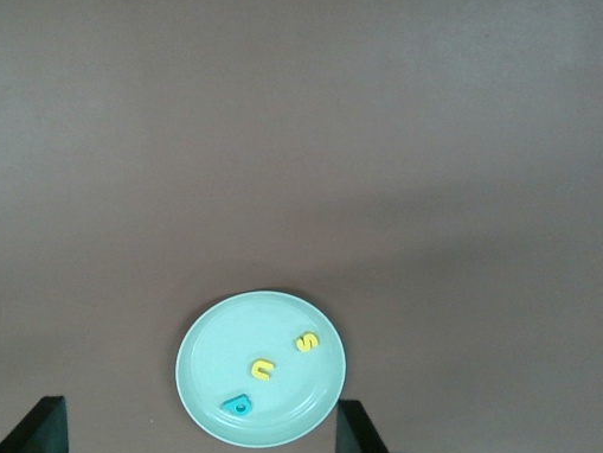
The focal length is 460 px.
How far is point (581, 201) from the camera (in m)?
0.529
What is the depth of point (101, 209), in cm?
50.6
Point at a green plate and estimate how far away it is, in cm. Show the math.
Location: (222, 359)
Edge pixels: (175, 369), (346, 369)
Size in the image = 346 - 175 = 171 px
Real size ≈ 19.8 cm
Distance from the camera = focal length · real size / size in the image = 460 · 19.8 / 171 = 53.3 cm
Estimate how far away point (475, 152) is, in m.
0.512
